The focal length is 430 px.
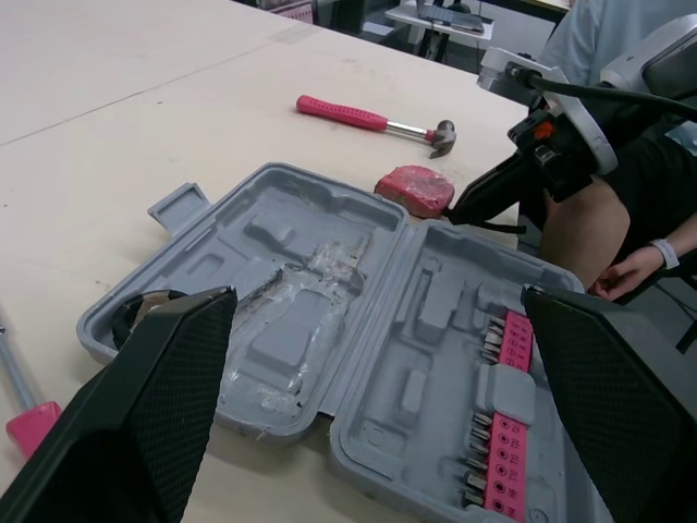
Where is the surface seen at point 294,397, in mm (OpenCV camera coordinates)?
(-25, 63, 208)

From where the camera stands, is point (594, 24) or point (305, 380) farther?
point (594, 24)

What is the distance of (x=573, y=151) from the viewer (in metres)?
0.27

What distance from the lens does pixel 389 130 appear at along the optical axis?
1.584ft

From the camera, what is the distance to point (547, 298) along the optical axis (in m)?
0.09

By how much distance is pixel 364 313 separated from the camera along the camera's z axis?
0.796ft

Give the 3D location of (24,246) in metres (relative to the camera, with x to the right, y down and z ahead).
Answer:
(-0.195, -0.012, 0.260)

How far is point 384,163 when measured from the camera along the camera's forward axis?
426mm

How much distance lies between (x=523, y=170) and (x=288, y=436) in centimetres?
23.8

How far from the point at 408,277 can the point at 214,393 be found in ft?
0.64

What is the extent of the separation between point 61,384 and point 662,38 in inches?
15.57

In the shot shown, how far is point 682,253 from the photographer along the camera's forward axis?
0.76 meters

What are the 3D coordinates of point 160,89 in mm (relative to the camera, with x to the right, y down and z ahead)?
(-200, -191, 461)

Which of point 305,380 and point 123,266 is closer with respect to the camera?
point 305,380

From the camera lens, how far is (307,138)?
0.43 meters

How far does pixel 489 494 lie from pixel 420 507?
0.03m

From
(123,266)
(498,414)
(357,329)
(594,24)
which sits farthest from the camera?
(594,24)

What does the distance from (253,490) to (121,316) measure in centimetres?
10.5

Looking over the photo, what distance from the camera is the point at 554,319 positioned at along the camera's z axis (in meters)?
0.09

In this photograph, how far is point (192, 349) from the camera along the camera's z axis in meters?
0.08

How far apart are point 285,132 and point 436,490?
0.36 meters

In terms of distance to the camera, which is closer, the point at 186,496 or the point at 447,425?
the point at 186,496

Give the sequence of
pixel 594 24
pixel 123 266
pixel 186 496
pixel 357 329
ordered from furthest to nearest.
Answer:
1. pixel 594 24
2. pixel 123 266
3. pixel 357 329
4. pixel 186 496
